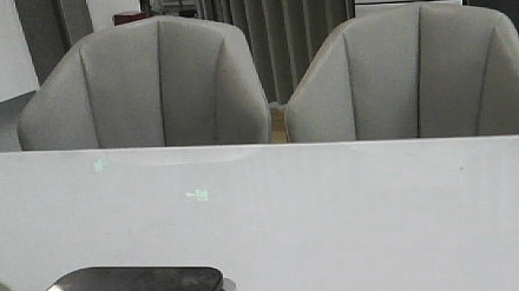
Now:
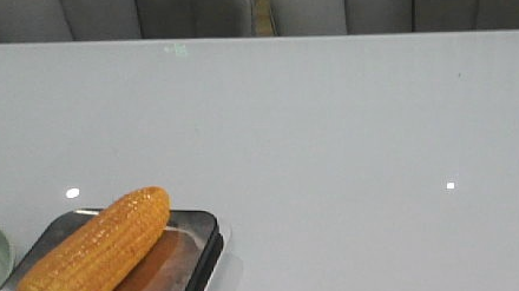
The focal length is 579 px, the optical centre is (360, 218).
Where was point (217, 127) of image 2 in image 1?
[229, 211]
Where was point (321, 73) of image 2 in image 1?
[330, 169]
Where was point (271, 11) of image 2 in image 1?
[287, 128]
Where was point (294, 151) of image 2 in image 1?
[301, 229]
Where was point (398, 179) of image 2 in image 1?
[402, 250]
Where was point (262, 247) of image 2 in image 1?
out of view
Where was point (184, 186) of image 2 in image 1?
[192, 258]
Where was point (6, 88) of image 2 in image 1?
[32, 184]
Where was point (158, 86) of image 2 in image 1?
[176, 180]
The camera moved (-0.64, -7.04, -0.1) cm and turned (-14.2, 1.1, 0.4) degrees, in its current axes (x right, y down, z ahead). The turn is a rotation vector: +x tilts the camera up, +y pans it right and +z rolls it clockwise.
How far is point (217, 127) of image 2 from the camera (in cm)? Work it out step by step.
Same point in image 1: (229, 211)
Lens distortion: small
With the camera's turn undone = (229, 211) rotated by (14.2, -1.1, -0.4) degrees = (212, 65)
Shift in y = 65 - 127 = -62 px
Pixels from centre = 65 - 218 = -153 px
Depth = (focal length * move down - pixels from centre * move ahead) / shift = (579 * (-7.04) - (-153) * (-0.1)) / (-62) = (-4076.16 - 15.3) / (-62) = -4091.46 / (-62) = 66.0 cm
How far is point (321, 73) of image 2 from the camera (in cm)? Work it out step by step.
Same point in image 1: (330, 169)
Lens distortion: small
With the camera's turn undone = (330, 169) rotated by (14.2, -1.1, -0.4) degrees = (316, 18)
Shift in y = 18 - 73 = -55 px
Pixels from centre = 18 - 218 = -200 px
Depth = (focal length * move down - pixels from centre * move ahead) / shift = (579 * (-7.04) - (-200) * (-0.1)) / (-55) = (-4076.16 - 20) / (-55) = -4096.16 / (-55) = 74.5 cm
